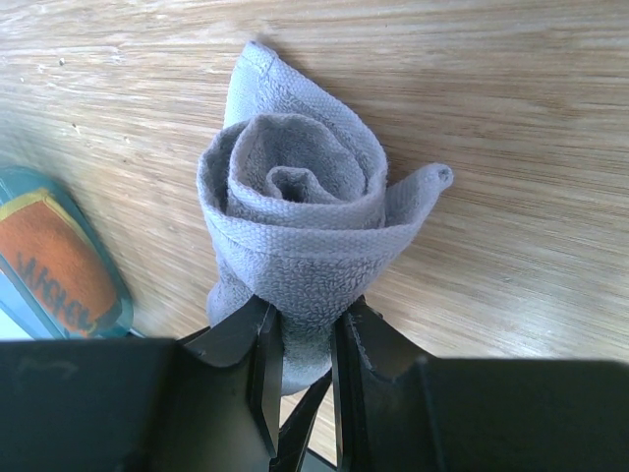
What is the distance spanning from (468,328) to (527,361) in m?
0.13

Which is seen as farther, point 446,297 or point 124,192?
point 124,192

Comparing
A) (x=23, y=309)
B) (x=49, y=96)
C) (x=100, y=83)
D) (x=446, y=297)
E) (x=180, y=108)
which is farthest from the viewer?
(x=23, y=309)

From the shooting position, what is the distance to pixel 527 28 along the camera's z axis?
0.09m

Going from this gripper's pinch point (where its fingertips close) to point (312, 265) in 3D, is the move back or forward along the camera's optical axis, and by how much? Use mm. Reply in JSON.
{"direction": "back", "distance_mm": 55}

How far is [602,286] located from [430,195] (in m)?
0.06

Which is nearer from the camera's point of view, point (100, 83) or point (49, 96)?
point (100, 83)

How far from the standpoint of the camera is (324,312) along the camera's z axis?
4.20 inches

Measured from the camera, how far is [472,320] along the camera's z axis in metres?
0.15

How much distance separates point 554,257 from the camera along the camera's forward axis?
0.376 feet

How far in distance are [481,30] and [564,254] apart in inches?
2.65

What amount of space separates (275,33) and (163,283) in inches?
10.01

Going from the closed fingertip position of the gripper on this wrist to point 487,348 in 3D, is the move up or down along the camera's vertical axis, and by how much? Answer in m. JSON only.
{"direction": "down", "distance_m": 0.026}

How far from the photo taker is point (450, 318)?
0.15 meters

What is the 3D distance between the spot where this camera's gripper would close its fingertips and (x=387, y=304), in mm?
43

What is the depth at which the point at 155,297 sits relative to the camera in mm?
361

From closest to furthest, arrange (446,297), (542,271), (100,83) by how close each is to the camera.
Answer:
(542,271) → (446,297) → (100,83)

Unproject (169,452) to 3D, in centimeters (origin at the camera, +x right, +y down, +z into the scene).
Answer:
(-1.3, 1.9, 3.3)

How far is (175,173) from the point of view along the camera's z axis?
0.721ft

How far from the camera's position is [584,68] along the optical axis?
0.09m

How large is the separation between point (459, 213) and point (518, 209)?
0.059ft

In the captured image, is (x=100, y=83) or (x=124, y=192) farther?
(x=124, y=192)

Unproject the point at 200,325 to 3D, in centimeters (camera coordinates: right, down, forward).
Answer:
(-9.8, 7.7, 32.8)

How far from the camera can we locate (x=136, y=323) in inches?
17.97

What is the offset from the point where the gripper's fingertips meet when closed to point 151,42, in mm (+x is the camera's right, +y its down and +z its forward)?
(-71, -105, 23)

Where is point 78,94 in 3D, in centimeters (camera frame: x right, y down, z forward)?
(-15.0, -8.9, 24.1)
